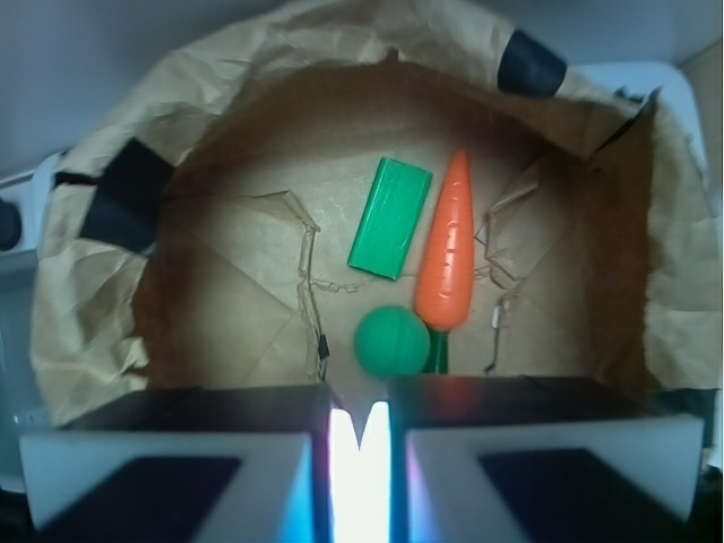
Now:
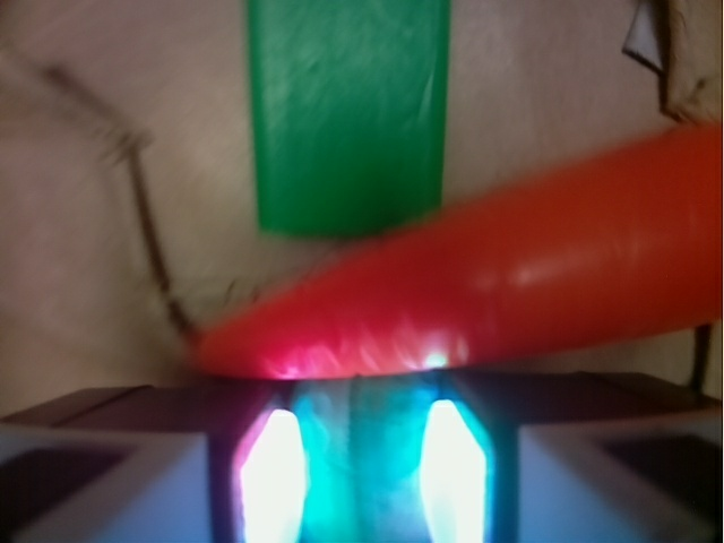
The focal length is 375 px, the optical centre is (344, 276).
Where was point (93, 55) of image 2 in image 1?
[309, 199]
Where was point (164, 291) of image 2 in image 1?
[308, 280]
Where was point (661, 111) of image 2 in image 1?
[484, 258]
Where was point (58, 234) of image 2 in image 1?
[274, 250]
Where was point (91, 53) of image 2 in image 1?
[308, 198]
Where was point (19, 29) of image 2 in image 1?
[283, 179]
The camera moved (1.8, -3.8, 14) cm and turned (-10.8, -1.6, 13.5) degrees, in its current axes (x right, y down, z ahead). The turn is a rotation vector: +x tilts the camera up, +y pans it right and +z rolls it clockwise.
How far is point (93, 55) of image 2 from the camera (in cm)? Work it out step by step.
In image 1: (309, 199)
Lens distortion: too large to triangulate
Estimated depth: about 6.4 cm
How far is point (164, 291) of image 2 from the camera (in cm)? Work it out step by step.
In image 1: (308, 280)
Lens distortion: small
With the camera's turn undone = (308, 280) rotated by (10.8, 1.6, -13.5) degrees = (312, 217)
Shift in x = 312 - 164 = 148 px
Pixels from centre = 312 - 344 = -32 px
Depth = (focal length * move right - pixels from centre * move ahead) / shift = (375 * 1.8 - (-32) * 14) / 148 = (675 - (-448)) / 148 = 1123 / 148 = 7.6 cm
